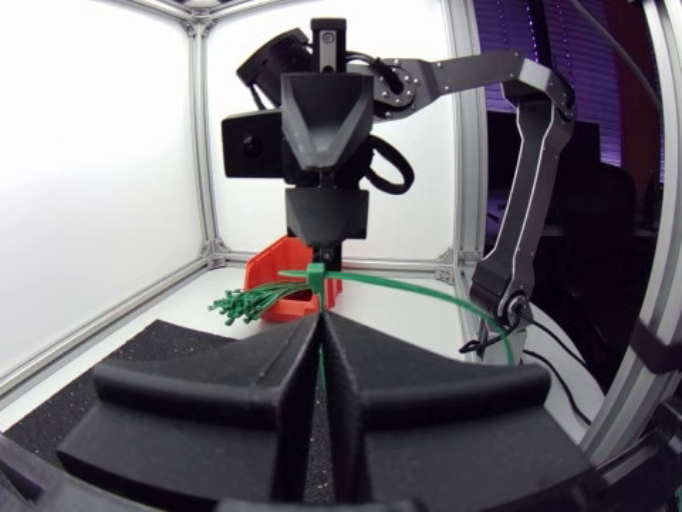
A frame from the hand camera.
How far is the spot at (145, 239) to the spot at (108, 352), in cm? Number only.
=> 32
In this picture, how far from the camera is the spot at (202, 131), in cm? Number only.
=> 82
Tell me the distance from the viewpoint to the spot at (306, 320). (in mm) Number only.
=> 96
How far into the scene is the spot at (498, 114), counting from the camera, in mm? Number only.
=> 1524
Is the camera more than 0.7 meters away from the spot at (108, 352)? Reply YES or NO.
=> NO
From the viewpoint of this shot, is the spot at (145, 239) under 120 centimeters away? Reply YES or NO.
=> YES
